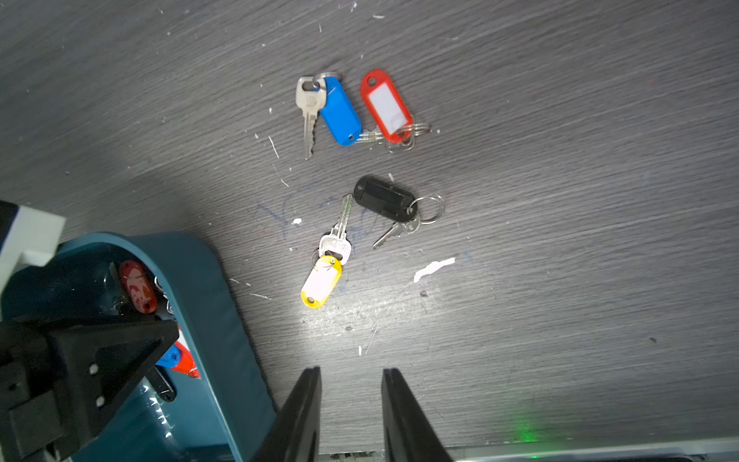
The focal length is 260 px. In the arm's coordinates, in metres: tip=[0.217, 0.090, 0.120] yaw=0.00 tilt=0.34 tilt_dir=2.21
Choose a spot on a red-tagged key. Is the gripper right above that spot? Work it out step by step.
Red-tagged key: pixel (391, 114)
Spot straight below the gripper: (389, 272)
Gap right in the picture ≈ -0.002 m
Gap up in the picture ≈ 0.108 m
Picture right, in the arm's axes = (cos(yaw), sin(yaw)) = (cos(0.00), sin(0.00)) = (1.000, 0.000)
Picture up, in the arm's axes = (-sin(yaw), cos(yaw)) = (0.000, 1.000)
Move = gap right * picture right + gap up * picture up = -0.002 * (1.000, 0.000) + 0.108 * (0.000, 1.000) = (-0.002, 0.108) m
Goal = tip + move = (0.217, 0.090) + (-0.002, 0.108) = (0.215, 0.198) m
Distance to move = sqrt((-0.002)^2 + 0.108^2) = 0.108 m
Lined up (within 0.02 m)? 0.108 >= 0.02, so no
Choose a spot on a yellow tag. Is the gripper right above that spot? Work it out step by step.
Yellow tag: pixel (324, 275)
Spot straight below the gripper: (389, 272)
Gap right in the picture ≈ -0.053 m
Gap up in the picture ≈ -0.005 m
Picture right, in the arm's axes = (cos(yaw), sin(yaw)) = (cos(0.00), sin(0.00)) = (1.000, 0.000)
Picture up, in the arm's axes = (-sin(yaw), cos(yaw)) = (0.000, 1.000)
Move = gap right * picture right + gap up * picture up = -0.053 * (1.000, 0.000) + (-0.005) * (0.000, 1.000) = (-0.053, -0.005) m
Goal = tip + move = (0.217, 0.090) + (-0.053, -0.005) = (0.164, 0.085) m
Distance to move = sqrt((-0.053)^2 + (-0.005)^2) = 0.053 m
Lined up (within 0.02 m)? 0.053 >= 0.02, so no
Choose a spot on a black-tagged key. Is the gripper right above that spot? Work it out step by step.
Black-tagged key: pixel (378, 196)
Spot straight below the gripper: (389, 272)
Gap right in the picture ≈ -0.010 m
Gap up in the picture ≈ 0.056 m
Picture right, in the arm's axes = (cos(yaw), sin(yaw)) = (cos(0.00), sin(0.00)) = (1.000, 0.000)
Picture up, in the arm's axes = (-sin(yaw), cos(yaw)) = (0.000, 1.000)
Move = gap right * picture right + gap up * picture up = -0.010 * (1.000, 0.000) + 0.056 * (0.000, 1.000) = (-0.010, 0.056) m
Goal = tip + move = (0.217, 0.090) + (-0.010, 0.056) = (0.207, 0.146) m
Distance to move = sqrt((-0.010)^2 + 0.056^2) = 0.057 m
Lined up (within 0.02 m)? 0.057 >= 0.02, so no
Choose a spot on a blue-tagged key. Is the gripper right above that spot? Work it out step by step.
Blue-tagged key: pixel (340, 114)
Spot straight below the gripper: (389, 272)
Gap right in the picture ≈ -0.037 m
Gap up in the picture ≈ 0.109 m
Picture right, in the arm's axes = (cos(yaw), sin(yaw)) = (cos(0.00), sin(0.00)) = (1.000, 0.000)
Picture up, in the arm's axes = (-sin(yaw), cos(yaw)) = (0.000, 1.000)
Move = gap right * picture right + gap up * picture up = -0.037 * (1.000, 0.000) + 0.109 * (0.000, 1.000) = (-0.037, 0.109) m
Goal = tip + move = (0.217, 0.090) + (-0.037, 0.109) = (0.180, 0.199) m
Distance to move = sqrt((-0.037)^2 + 0.109^2) = 0.115 m
Lined up (within 0.02 m)? 0.115 >= 0.02, so no
